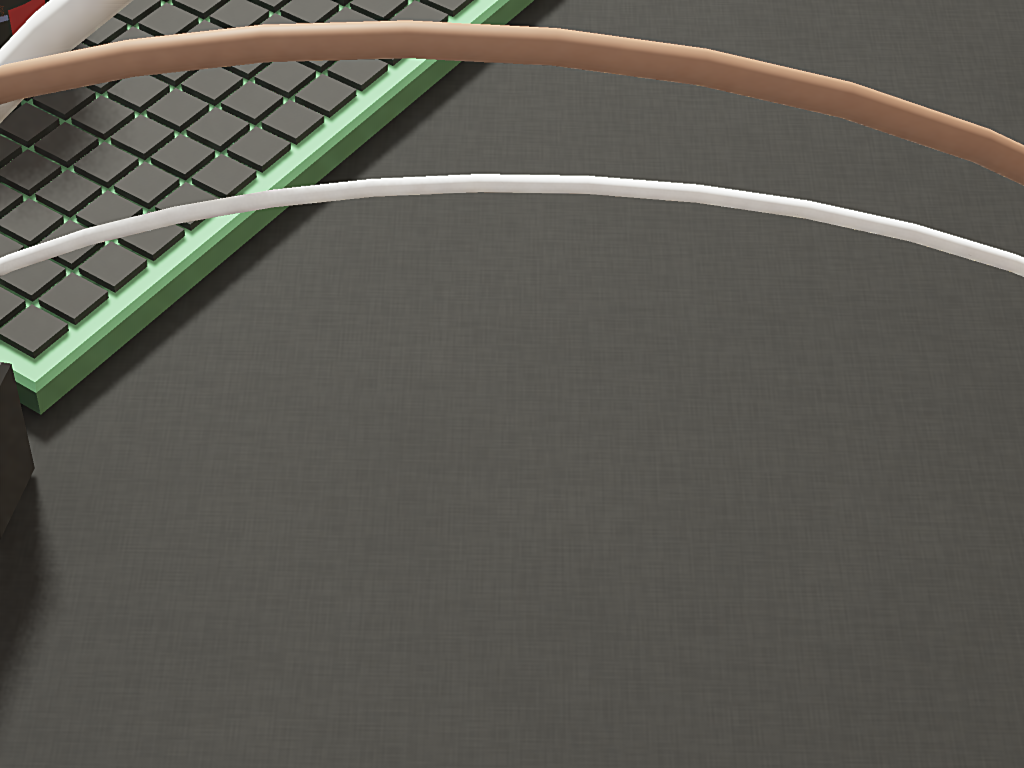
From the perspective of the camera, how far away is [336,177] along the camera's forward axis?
0.76m

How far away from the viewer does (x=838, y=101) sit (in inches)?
16.66

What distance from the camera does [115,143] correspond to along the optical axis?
0.75m

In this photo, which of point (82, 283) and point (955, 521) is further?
point (82, 283)

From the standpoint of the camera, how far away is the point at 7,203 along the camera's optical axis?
72.1 cm

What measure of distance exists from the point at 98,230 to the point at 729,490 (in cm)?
23.0

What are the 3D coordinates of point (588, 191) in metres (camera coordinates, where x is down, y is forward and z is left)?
(-0.045, 0.495, -0.018)

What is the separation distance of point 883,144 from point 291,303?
230 millimetres

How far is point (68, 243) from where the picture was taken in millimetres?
521

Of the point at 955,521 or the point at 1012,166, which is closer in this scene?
the point at 1012,166

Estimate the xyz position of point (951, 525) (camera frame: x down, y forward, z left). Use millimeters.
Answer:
(44, 648, -135)

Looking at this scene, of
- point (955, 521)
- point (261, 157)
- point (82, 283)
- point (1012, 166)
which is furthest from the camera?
point (261, 157)

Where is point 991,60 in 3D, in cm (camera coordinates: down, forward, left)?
(-12.5, 81.4, -18.6)

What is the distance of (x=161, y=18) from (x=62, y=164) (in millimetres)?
87

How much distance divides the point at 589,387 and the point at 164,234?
0.15m

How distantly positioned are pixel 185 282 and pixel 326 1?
153mm

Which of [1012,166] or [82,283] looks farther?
[82,283]

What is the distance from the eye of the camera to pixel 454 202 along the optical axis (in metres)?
0.75

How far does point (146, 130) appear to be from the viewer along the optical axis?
2.461 ft

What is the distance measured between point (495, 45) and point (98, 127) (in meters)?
0.37

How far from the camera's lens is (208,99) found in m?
0.77

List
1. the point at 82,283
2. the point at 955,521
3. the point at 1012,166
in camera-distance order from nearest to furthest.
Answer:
the point at 1012,166, the point at 955,521, the point at 82,283

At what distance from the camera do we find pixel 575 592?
0.63m
